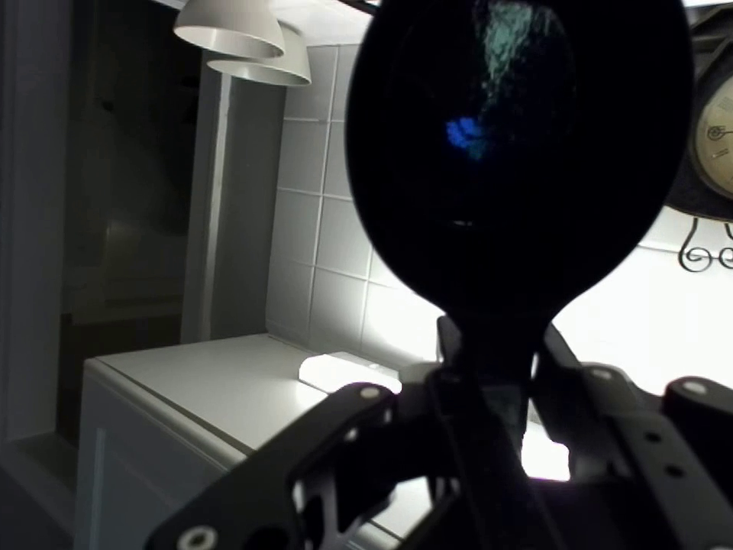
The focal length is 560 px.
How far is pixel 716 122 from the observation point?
51.1 centimetres

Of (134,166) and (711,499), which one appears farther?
(134,166)

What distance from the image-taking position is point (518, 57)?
0.448 ft

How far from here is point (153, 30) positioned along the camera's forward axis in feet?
9.06

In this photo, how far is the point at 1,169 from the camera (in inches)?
62.00

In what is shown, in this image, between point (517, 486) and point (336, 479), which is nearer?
point (517, 486)

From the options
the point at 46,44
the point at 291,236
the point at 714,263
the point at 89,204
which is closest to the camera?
the point at 714,263

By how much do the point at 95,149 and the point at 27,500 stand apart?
1667 millimetres

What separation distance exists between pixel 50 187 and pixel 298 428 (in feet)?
5.83

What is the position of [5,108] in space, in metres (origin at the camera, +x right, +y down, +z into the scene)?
(-0.949, -0.438, 1.535)

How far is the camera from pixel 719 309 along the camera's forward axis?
1.790 ft

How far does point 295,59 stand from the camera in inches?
31.06

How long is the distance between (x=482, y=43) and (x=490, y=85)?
0.035ft

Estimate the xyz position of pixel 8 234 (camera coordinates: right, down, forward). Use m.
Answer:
(-0.971, -0.109, 1.580)

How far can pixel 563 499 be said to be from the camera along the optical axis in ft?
0.29

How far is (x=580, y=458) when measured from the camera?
119 millimetres

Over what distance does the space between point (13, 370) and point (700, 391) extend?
6.255 feet
